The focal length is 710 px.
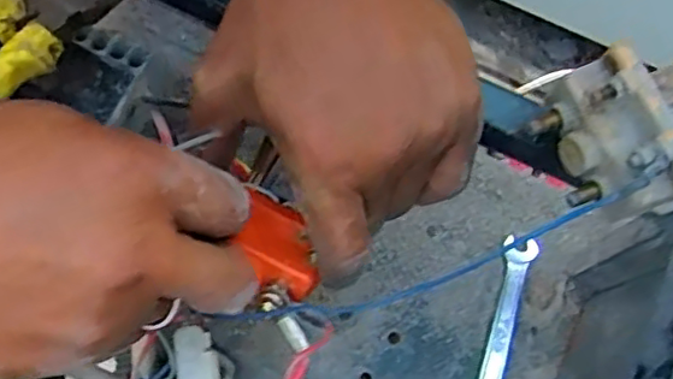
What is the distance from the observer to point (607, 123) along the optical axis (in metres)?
0.25

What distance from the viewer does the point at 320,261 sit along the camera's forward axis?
279mm

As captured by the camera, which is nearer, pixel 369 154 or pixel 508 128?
pixel 369 154

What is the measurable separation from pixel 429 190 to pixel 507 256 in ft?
0.44

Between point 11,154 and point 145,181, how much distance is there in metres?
0.04

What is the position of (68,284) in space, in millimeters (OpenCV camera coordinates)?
(-75, 27, 194)

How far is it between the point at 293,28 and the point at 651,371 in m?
0.19

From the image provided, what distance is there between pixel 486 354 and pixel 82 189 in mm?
264

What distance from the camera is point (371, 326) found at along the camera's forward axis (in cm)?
39.4

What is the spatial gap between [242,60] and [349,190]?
0.06 meters

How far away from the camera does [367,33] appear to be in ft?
0.82

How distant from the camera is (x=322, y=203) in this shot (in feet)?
0.85

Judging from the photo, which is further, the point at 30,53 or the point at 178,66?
the point at 178,66

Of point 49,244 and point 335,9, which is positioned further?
point 335,9

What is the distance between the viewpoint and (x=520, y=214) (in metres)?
0.42

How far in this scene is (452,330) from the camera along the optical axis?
39.4 cm

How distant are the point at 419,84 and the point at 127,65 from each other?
0.624ft

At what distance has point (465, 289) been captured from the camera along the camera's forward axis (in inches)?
15.89

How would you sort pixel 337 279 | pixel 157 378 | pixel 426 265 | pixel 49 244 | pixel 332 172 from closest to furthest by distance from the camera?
pixel 49 244 → pixel 332 172 → pixel 337 279 → pixel 157 378 → pixel 426 265

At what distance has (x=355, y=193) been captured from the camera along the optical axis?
0.26 meters

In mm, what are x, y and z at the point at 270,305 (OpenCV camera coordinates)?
(-27, 46, 281)

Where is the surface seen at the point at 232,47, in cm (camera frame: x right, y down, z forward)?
(-4.0, -5.4, 26.8)

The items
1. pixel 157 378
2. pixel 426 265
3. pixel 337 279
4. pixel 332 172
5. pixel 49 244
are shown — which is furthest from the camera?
pixel 426 265
